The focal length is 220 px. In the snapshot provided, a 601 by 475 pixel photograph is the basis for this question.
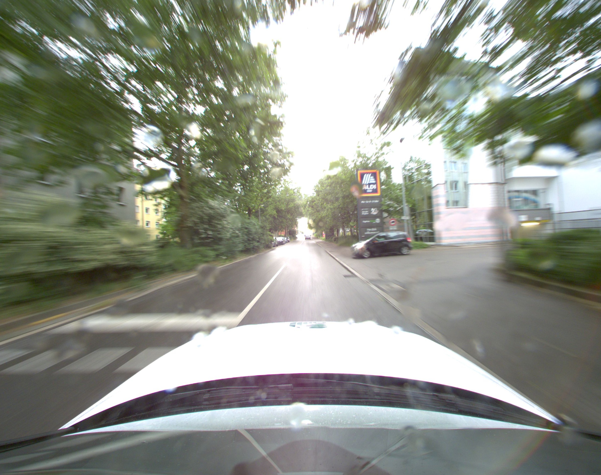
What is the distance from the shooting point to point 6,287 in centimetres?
405

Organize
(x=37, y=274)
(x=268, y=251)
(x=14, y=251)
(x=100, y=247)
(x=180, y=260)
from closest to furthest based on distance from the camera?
(x=14, y=251)
(x=37, y=274)
(x=100, y=247)
(x=180, y=260)
(x=268, y=251)

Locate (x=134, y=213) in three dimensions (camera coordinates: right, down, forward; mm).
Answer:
(-16214, -2121, 21397)

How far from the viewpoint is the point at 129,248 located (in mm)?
6452

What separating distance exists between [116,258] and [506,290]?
32.0ft

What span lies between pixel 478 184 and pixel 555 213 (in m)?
12.0

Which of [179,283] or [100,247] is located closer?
[100,247]

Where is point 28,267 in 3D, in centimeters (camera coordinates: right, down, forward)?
(-528, 58, 430)

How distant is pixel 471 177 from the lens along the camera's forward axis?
20.8m

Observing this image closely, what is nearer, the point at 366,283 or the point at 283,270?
the point at 366,283

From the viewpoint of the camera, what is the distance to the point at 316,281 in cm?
767

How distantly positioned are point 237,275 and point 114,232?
433 cm

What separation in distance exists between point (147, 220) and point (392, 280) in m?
52.5

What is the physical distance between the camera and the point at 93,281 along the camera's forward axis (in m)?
6.00

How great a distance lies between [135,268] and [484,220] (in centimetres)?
2586

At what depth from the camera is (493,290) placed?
5.20 meters

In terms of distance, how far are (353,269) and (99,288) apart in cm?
871

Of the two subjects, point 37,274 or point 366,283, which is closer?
point 37,274

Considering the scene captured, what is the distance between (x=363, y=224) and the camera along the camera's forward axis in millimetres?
21179

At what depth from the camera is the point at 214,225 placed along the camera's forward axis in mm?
13118

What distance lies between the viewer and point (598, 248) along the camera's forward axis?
14.4ft

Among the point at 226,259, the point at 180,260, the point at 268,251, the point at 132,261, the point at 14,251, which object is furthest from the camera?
the point at 268,251

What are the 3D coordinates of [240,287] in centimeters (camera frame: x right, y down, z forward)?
(-200, 157, 695)
